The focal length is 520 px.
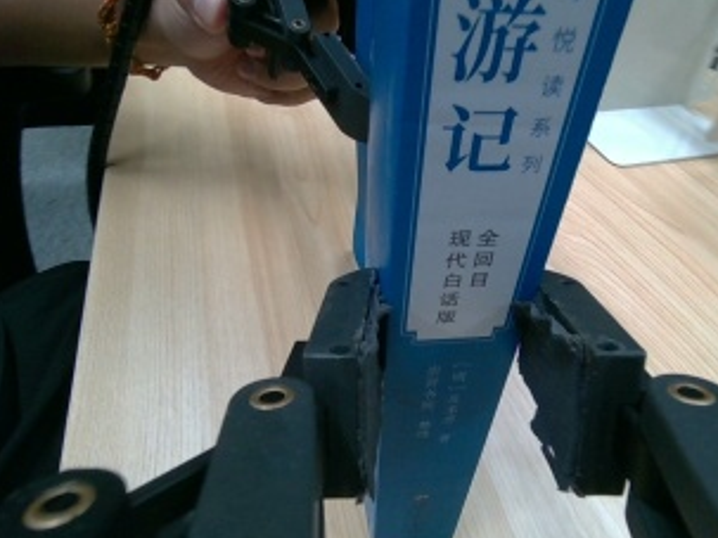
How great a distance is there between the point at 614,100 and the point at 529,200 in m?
0.433

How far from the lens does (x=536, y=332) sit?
87mm

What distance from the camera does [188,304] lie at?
0.271 m

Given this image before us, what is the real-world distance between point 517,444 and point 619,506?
44mm

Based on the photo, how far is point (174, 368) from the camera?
0.793ft

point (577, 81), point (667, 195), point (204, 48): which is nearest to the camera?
point (577, 81)

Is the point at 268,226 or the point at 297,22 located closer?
the point at 297,22

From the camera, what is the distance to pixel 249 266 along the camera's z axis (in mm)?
293

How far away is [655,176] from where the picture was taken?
36.7 centimetres

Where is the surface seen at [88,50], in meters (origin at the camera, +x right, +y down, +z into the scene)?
(-0.161, -0.131, 0.325)

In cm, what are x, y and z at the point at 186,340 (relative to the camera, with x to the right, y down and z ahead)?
(-8.2, 3.4, 25.4)

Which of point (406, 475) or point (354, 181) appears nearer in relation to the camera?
point (406, 475)

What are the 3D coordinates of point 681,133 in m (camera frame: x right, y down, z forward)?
(0.275, -0.116, 0.414)

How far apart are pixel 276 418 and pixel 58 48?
1.123 ft

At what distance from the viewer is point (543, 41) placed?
62 millimetres

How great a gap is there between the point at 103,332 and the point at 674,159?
0.407 meters

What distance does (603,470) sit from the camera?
75mm

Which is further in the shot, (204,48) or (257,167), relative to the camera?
(257,167)

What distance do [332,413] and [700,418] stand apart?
48 millimetres

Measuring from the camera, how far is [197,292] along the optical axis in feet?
0.909

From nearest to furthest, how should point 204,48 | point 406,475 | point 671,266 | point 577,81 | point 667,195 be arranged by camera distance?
1. point 577,81
2. point 406,475
3. point 204,48
4. point 671,266
5. point 667,195

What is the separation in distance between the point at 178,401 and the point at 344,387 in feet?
0.580

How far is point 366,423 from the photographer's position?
7.6cm
